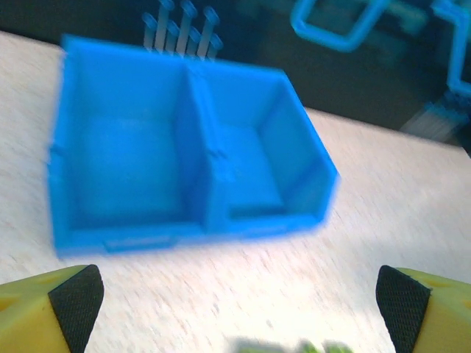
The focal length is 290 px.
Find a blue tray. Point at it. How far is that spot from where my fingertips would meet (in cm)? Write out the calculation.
Where the fingertips would meet: at (239, 281), depth ≈ 9.3 cm
Blue tray: at (175, 150), depth ≈ 42.6 cm
Ahead = object depth - fingertip depth = 42.6 - 9.3 = 33.3 cm
Right of the fingertips ≈ -9.0 cm
Down from the fingertips ≈ -7.2 cm
Straight-line distance = √(ahead² + right² + down²) = √(33.3² + (-9.0)² + (-7.2)²) = 35.2 cm
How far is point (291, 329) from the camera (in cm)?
33.3
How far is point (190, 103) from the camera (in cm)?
36.1
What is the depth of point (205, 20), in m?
0.471
